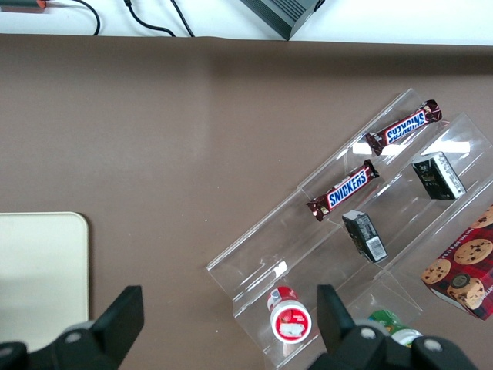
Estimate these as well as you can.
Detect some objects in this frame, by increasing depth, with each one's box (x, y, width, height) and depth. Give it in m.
red white bottle: [267, 286, 45, 58], 0.388 m
chocolate candy bar: [342, 210, 45, 53], 0.437 m
chocolate candy bar: [412, 152, 54, 48], 0.449 m
chocolate candy bar: [307, 160, 73, 61], 0.520 m
chocolate candy bar: [365, 100, 77, 56], 0.562 m
clear plastic tray: [208, 90, 285, 278], 0.594 m

